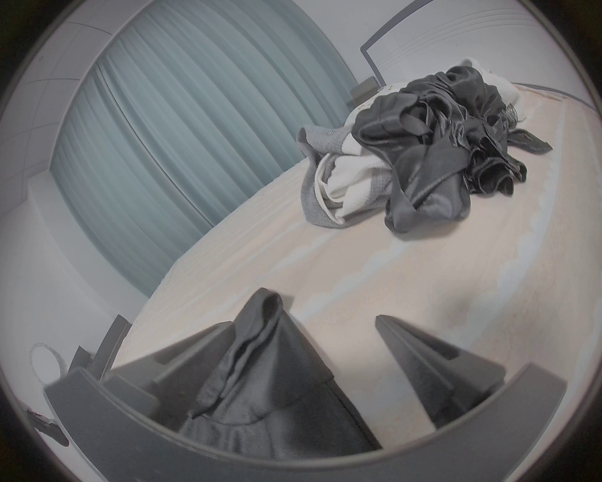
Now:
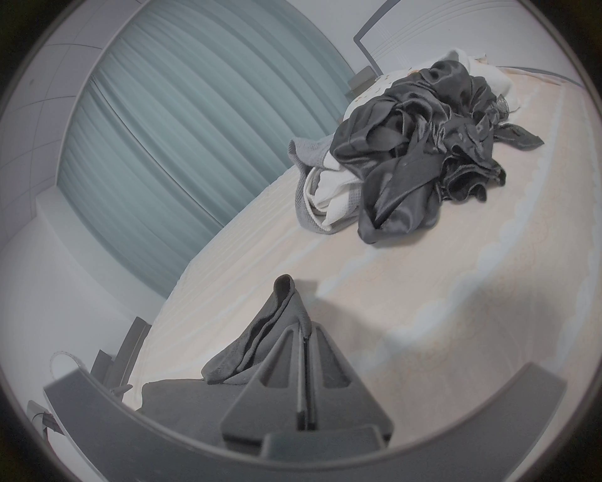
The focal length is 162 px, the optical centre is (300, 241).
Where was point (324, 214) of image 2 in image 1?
[338, 205]
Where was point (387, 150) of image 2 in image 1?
[416, 135]
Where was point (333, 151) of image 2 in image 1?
[357, 132]
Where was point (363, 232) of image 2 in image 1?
[397, 217]
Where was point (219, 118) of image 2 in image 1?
[220, 116]
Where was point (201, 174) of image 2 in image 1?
[196, 171]
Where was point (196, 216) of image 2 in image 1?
[187, 214]
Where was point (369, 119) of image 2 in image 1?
[394, 105]
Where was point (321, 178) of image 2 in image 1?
[337, 164]
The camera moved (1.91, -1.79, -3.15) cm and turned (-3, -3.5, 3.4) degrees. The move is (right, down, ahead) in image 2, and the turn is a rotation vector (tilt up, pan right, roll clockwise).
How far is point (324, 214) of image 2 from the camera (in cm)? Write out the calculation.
Same point in image 1: (338, 205)
Lens distortion: small
Corrected for the turn = (338, 205) rotated by (3, 3.5, -3.4) degrees = (347, 193)
Shift in x = 347 − 324 = 23 px
Pixels from centre = 347 − 300 = 47 px
Depth = (focal length × move right − pixels from centre × move ahead) ÷ shift = (162 × 1.91 − 47 × (-3.15)) ÷ 23 = (309.42 − (-148.05)) ÷ 23 = 457.47 ÷ 23 = 19.9 cm
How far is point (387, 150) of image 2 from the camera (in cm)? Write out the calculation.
Same point in image 1: (416, 135)
Lens distortion: too large to triangulate
Estimated depth ≈ 12.0 cm
